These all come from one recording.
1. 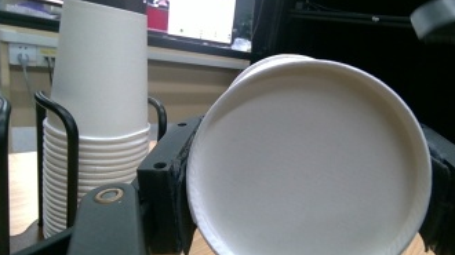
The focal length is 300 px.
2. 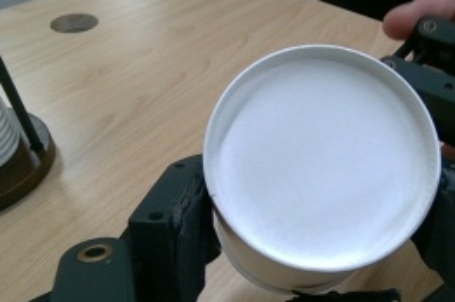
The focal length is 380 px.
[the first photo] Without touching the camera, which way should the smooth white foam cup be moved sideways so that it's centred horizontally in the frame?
Right
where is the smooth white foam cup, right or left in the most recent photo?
Right
